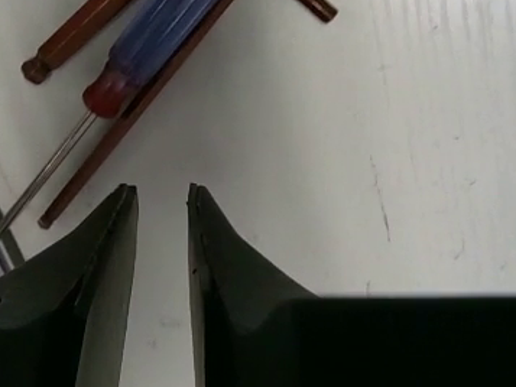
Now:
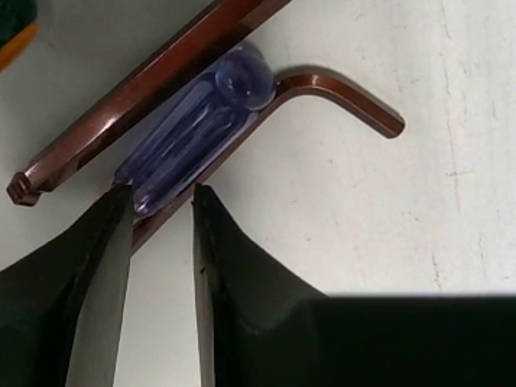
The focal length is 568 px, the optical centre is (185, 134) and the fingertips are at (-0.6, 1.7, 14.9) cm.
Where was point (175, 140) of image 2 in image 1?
[159, 14]
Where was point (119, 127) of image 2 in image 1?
[117, 3]
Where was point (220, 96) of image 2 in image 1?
out of view
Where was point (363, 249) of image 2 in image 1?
[311, 144]
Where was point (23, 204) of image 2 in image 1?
[33, 81]
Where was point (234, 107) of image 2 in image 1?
out of view
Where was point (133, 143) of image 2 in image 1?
[127, 19]
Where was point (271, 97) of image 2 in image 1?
out of view
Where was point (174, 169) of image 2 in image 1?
[157, 41]
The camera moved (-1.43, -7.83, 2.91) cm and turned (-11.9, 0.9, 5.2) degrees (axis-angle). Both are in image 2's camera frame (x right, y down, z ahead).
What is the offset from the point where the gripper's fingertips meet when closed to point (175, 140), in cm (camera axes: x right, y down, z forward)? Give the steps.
Match in image 1: (159, 14)
Lens distortion: small
Without the rotation = (159, 14) rotated by (11.9, -0.9, -5.2) degrees = (131, -113)
Parallax in y = -113 - 140 = -253 px
Pixels from centre = -113 - 134 = -247 px
Depth = (focal length * move down - pixels from centre * move ahead) / parallax = (568 * (-7.83) - (-247) * 2.91) / (-253) = (-4447.44 - (-718.77)) / (-253) = -3728.67 / (-253) = 14.7 cm
Right of the camera = (x - centre x) * depth / focal length = (175 - 185) * 14.7 / 568 = -0.3 cm
Down from the camera = (y - centre y) * depth / focal length = (140 - 134) * 14.7 / 568 = 0.2 cm
From the fingertips = (right, down, depth) - fingertips = (-0.3, 0.2, 14.7) - (-0.6, 1.7, 14.9) = (0.3, -1.5, -0.2) cm
If I closed now, would that point be between the fingertips? maybe
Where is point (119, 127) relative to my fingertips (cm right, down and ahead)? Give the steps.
Match in image 1: (117, 3)
Lens distortion: small
Without the rotation = (117, 3) rotated by (11.9, -0.9, -5.2) degrees = (85, -122)
Parallax in y = -122 - 127 = -249 px
Pixels from centre = -122 - 134 = -256 px
Depth = (focal length * move down - pixels from centre * move ahead) / parallax = (568 * (-7.83) - (-256) * 2.91) / (-249) = (-4447.44 - (-744.96)) / (-249) = -3702.48 / (-249) = 14.9 cm
Right of the camera = (x - centre x) * depth / focal length = (119 - 185) * 14.9 / 568 = -1.7 cm
Down from the camera = (y - centre y) * depth / focal length = (127 - 134) * 14.9 / 568 = -0.2 cm
From the fingertips = (right, down, depth) - fingertips = (-1.7, -0.2, 14.9) - (-0.6, 1.7, 14.9) = (-1.1, -1.9, 0.0) cm
If I closed now, would that point be between the fingertips? maybe
